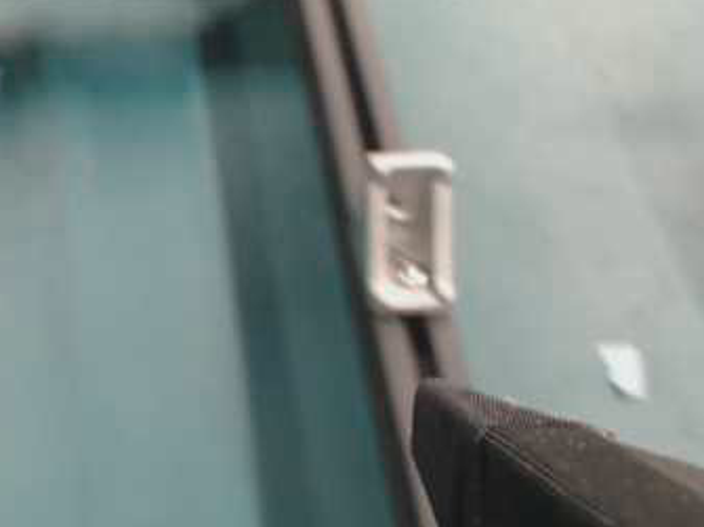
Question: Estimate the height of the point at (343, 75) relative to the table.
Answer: About 0.028 meters.

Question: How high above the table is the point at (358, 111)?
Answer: About 0.029 meters.

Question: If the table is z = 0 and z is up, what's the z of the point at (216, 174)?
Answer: About 0.000 meters.

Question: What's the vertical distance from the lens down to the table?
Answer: About 0.267 meters.

